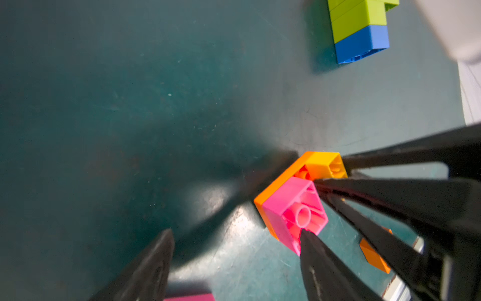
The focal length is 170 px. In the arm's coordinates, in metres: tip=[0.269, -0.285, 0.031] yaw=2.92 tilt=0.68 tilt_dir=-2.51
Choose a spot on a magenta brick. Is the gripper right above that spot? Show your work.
Magenta brick: pixel (294, 208)
Where the gripper would land: (225, 228)
Error right in the image ≈ 0.036 m
Error up in the image ≈ 0.014 m
Image right, in the arm's axes = (cos(yaw), sin(yaw)) = (cos(2.92), sin(2.92)) = (-0.976, 0.220)
Image up, in the arm's axes = (-sin(yaw), cos(yaw)) = (-0.220, -0.976)
Move = error right × image right + error up × image up = 0.036 × (-0.976, 0.220) + 0.014 × (-0.220, -0.976) = (-0.038, -0.006) m
Goal = tip + move = (0.269, -0.285) + (-0.038, -0.006) = (0.231, -0.291) m
Length of the move = √((-0.038)² + (-0.006)²) = 0.038 m
Lined up (within 0.02 m)? 0.038 ≥ 0.02, so no
